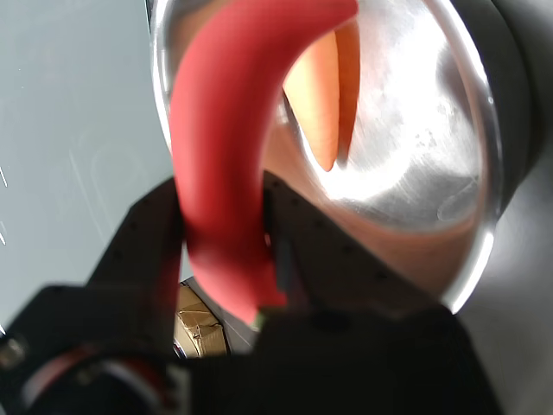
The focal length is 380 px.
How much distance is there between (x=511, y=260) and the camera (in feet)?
0.597

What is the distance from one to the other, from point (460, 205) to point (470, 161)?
0.028m

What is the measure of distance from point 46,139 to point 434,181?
402 millimetres

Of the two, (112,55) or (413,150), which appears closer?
(413,150)

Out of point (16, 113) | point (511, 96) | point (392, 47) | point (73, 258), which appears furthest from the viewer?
point (73, 258)

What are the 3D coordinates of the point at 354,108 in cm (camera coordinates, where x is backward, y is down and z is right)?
(-23.0, -6.6, 5.6)

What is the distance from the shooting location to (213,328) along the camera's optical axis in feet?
2.329

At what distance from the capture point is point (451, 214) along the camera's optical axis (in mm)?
201

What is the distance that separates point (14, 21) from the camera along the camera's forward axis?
0.890 feet

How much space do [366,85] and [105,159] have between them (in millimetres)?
342

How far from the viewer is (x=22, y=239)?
0.394 metres

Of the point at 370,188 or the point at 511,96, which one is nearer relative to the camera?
the point at 511,96

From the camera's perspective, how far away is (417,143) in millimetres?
207

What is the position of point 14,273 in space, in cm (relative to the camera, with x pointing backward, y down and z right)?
(-39.9, 8.7, -34.4)

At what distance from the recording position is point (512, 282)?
0.185m

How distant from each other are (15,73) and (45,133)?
0.089m

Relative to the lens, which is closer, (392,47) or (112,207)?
(392,47)

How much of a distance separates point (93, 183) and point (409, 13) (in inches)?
16.12

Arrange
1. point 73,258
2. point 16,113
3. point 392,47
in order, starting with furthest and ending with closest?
point 73,258 > point 16,113 > point 392,47

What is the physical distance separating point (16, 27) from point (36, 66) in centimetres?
5.9

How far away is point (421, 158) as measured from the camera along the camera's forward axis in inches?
8.22

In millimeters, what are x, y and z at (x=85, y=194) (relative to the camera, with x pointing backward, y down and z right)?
(-433, -19, -234)

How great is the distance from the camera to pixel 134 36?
1.246 ft
